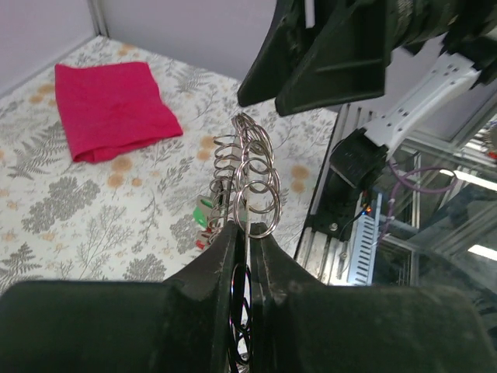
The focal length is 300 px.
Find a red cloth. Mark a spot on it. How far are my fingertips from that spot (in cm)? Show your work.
Where the fingertips would meet: at (242, 228), depth ≈ 14.9 cm
Red cloth: at (114, 114), depth ≈ 63.7 cm
Forward = object depth − fingertip depth = 63.7 − 14.9 = 48.8 cm
Right of the fingertips ≈ -28.5 cm
Down from the fingertips ≈ -18.0 cm
Total distance = √(forward² + right² + down²) = √(48.8² + (-28.5)² + (-18.0)²) = 59.3 cm
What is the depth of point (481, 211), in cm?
63.2
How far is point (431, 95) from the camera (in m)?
0.465
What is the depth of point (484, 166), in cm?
72.0
